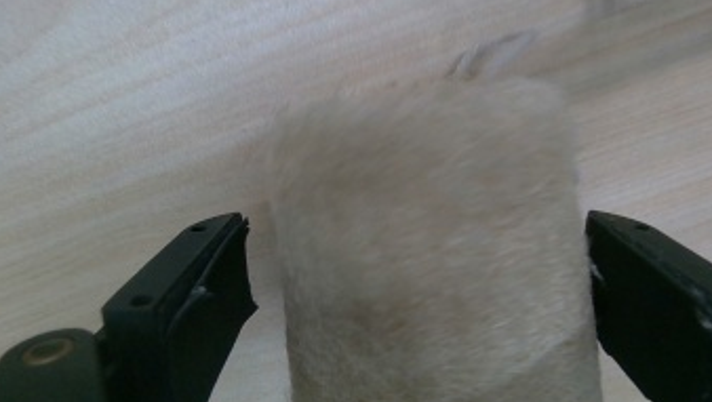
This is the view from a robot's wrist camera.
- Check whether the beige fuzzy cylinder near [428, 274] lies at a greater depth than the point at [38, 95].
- No.
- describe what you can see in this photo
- a fuzzy, beige object with a blocky shape sits between two black gripper fingers. behind it is a pale wood-grain surface, with a small greyish blurry shape near the object's top edge. the picture is a bit blurry overall.
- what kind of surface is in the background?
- it's a pale surface with a light wood grain.
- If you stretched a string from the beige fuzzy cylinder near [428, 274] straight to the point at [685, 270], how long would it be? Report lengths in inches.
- 1.6 inches.
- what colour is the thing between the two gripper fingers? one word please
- beige
